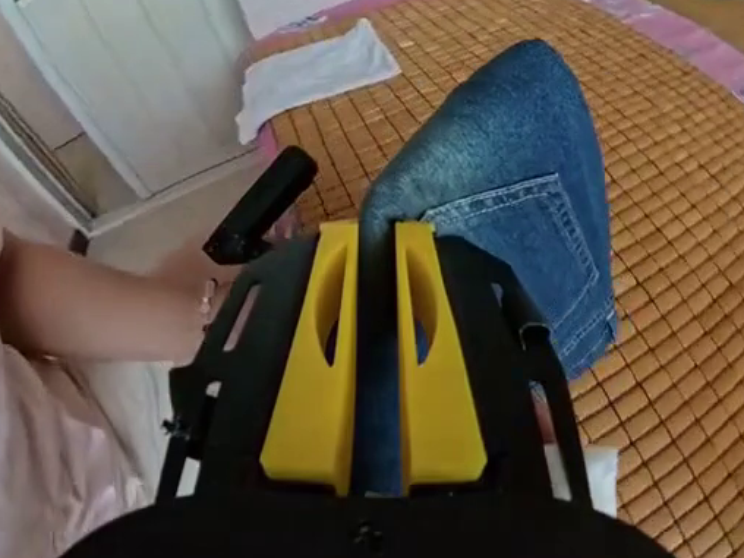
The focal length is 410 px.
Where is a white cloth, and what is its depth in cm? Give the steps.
Location: (312, 73)
Endpoints: (242, 106), (384, 44)
Size in the image = √((384 − 242)² + (106 − 44)²) = 155 px
Physical size ≈ 33.6 cm
Distance from the camera = focal length × physical size / size in the image = 410 × 33.6 / 155 = 88.9 cm
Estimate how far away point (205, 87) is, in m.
1.263
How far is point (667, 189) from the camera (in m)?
0.505
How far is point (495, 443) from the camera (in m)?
0.061
